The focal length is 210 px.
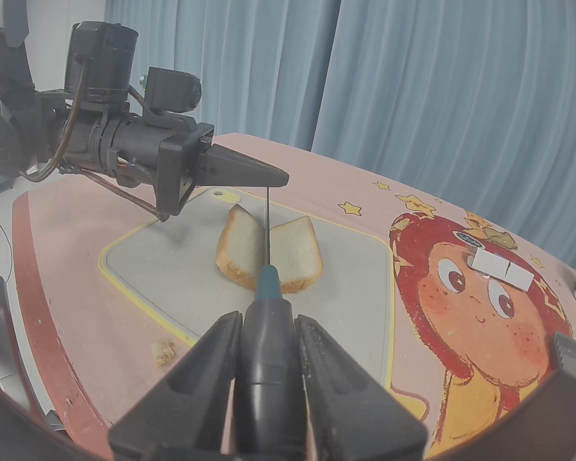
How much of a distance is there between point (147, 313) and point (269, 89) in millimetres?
1152

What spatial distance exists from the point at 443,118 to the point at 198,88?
0.953 m

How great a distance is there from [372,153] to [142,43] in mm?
2136

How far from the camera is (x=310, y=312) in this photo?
0.158 meters

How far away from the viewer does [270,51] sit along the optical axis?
84.5 cm

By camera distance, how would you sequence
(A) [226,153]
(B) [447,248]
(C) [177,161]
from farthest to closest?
(B) [447,248] > (A) [226,153] > (C) [177,161]

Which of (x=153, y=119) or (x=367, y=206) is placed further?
(x=367, y=206)

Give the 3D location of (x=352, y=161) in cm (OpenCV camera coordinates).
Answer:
(30.8, -31.8, 93.8)

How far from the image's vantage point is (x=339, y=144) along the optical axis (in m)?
0.944

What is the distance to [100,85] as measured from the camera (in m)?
0.093

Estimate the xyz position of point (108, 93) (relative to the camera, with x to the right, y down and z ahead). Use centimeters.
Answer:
(-12.9, -9.7, 10.0)

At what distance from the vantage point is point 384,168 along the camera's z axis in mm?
917

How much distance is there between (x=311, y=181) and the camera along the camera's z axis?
1.194 feet

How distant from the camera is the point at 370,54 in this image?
67.6 centimetres

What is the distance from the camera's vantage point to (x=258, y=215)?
247 mm

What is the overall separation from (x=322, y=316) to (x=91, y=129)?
0.744 feet

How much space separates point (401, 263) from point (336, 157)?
2.819ft

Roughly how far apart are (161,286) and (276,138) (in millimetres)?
1063

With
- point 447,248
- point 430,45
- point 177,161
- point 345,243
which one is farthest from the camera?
point 430,45

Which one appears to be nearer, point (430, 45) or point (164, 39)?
point (430, 45)

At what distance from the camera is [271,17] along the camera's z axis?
73.7 centimetres

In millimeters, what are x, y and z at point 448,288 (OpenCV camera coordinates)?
(179, 67, 202)

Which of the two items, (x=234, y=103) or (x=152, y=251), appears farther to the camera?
(x=234, y=103)
